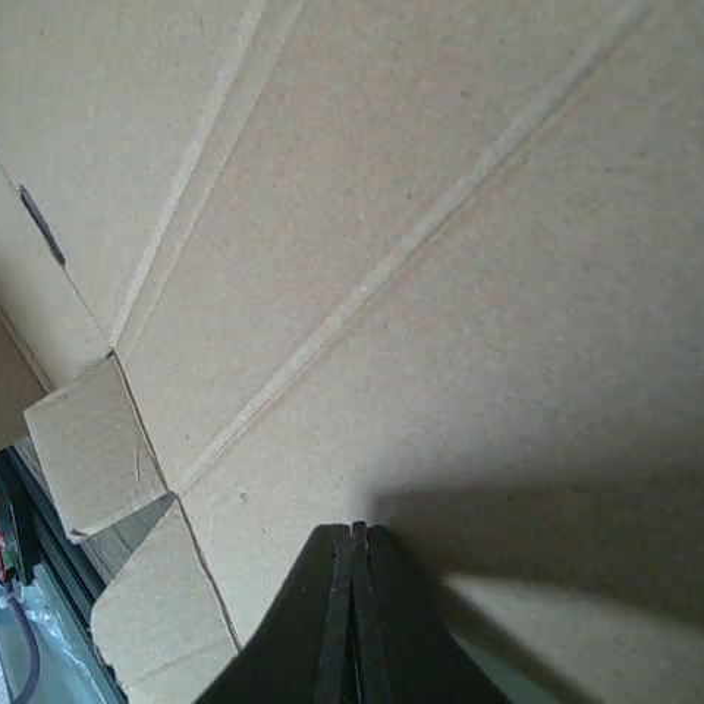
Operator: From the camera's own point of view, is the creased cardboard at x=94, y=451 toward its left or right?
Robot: Left
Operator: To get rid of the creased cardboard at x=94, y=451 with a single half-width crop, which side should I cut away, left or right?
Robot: Left
